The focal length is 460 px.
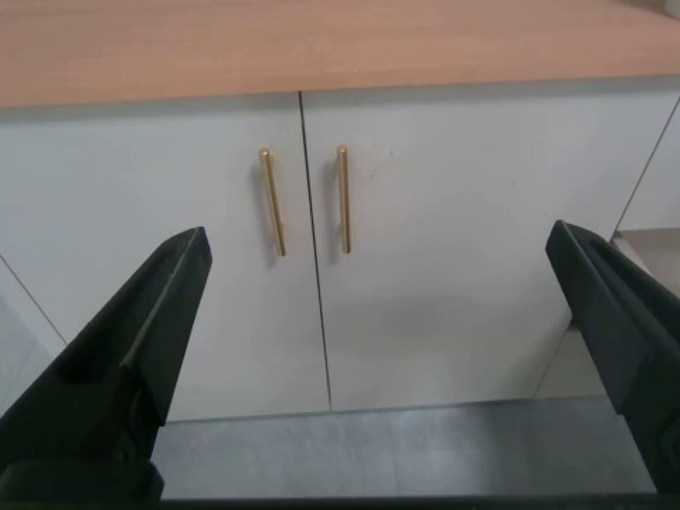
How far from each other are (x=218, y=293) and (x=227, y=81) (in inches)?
11.92

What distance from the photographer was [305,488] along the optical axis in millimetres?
881

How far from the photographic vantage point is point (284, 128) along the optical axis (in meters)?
0.46

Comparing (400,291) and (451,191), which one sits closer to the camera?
(451,191)

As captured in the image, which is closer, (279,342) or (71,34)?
(71,34)

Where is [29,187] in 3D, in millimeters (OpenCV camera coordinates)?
(-330, -71, 488)

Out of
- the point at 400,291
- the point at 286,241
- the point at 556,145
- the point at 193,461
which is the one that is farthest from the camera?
the point at 193,461

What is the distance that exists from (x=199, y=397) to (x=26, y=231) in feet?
1.34

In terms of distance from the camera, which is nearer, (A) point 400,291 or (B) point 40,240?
(B) point 40,240

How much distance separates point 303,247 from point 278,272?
5.7 cm

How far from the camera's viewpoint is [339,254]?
0.59 meters

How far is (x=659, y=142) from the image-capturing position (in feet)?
1.67

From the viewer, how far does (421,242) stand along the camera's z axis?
58.6cm

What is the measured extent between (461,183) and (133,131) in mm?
350

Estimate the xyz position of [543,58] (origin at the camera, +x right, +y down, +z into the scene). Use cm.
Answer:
(19.8, -19.1, 44.4)

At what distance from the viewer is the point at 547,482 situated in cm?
87.2

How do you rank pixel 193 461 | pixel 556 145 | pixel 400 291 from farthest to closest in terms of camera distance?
pixel 193 461 > pixel 400 291 > pixel 556 145

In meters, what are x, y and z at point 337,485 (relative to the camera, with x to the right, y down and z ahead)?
(-0.005, 0.448, 0.884)

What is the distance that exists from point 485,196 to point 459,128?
10.2 centimetres

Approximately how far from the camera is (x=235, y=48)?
0.46m

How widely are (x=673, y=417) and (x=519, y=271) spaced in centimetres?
59.3

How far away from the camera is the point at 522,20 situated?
21.79 inches

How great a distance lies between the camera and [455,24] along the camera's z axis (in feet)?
1.75
